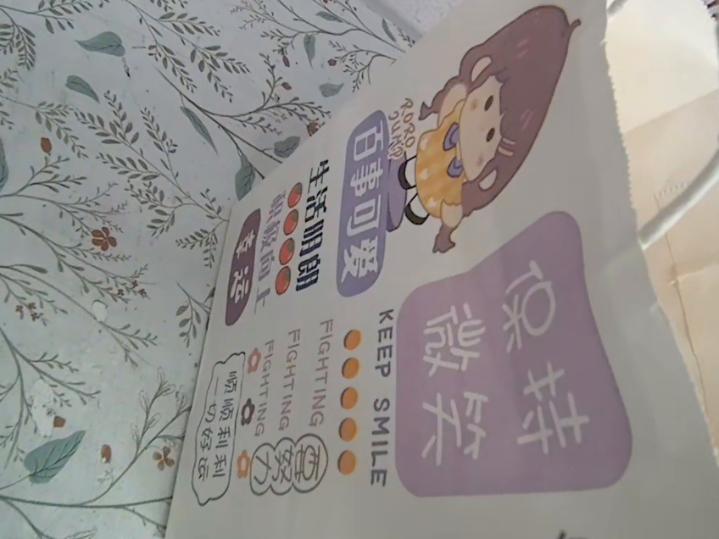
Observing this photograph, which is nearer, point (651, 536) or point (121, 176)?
point (651, 536)

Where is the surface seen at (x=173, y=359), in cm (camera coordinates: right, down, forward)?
(-11.6, 5.1, 34.1)

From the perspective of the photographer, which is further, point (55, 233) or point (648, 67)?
point (55, 233)

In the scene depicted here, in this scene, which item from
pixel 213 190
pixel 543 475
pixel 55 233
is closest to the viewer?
pixel 543 475

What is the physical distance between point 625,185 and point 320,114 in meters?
0.357

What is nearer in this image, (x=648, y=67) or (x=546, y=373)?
(x=546, y=373)

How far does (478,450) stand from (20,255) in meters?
0.266

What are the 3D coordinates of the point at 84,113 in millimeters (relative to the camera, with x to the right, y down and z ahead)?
(-179, -94, 349)

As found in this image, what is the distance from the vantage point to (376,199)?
0.256m

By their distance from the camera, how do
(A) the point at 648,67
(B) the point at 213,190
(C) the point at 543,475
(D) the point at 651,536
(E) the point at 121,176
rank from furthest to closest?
(B) the point at 213,190, (E) the point at 121,176, (A) the point at 648,67, (C) the point at 543,475, (D) the point at 651,536

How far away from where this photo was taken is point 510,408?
0.169 meters

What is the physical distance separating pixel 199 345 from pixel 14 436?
0.112 meters

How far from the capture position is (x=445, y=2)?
612 mm

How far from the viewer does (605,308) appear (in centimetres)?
15.1

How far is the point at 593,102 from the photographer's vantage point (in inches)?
6.73

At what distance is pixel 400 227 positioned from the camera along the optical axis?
23.8 cm

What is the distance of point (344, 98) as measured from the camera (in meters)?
0.502

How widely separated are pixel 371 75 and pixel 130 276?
305mm

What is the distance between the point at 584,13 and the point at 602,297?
90mm

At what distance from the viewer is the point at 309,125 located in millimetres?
468

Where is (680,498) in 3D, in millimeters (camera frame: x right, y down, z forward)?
(66, 45, 128)

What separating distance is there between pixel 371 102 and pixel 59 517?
254mm

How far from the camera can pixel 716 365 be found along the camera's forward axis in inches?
10.16
